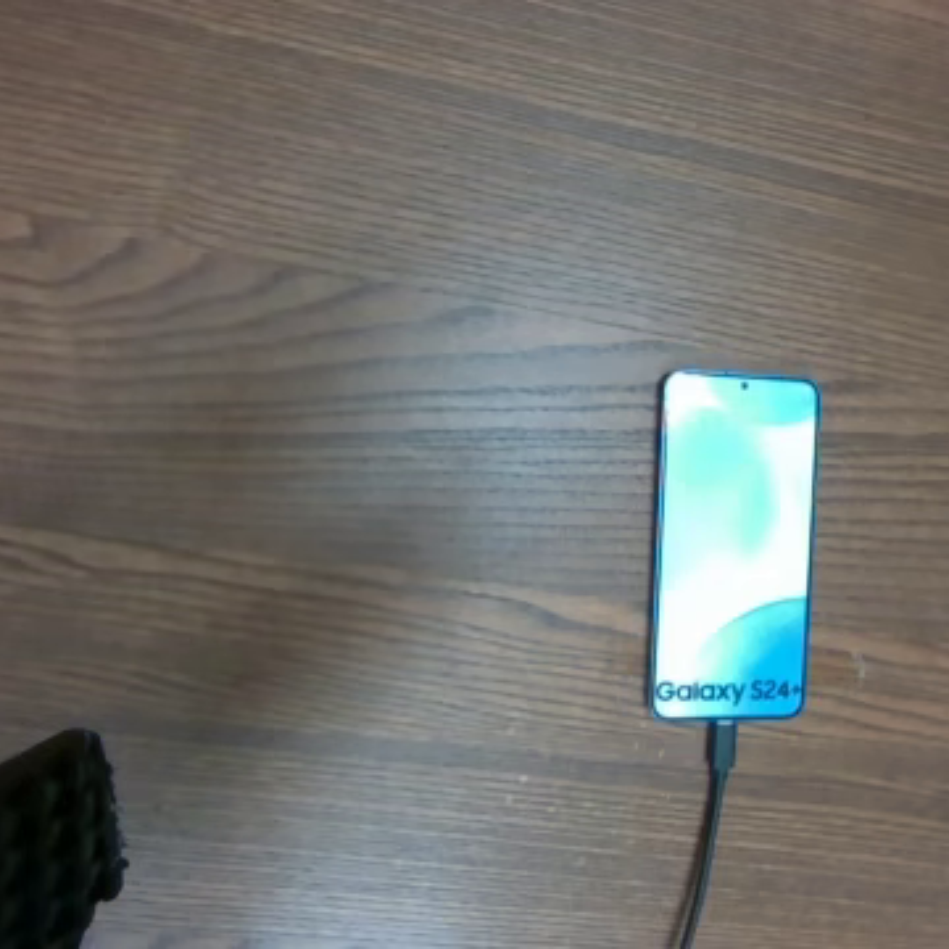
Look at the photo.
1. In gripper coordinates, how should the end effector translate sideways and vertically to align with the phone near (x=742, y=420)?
Right by 0.096 m, down by 0.075 m.
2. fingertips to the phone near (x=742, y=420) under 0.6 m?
Yes.
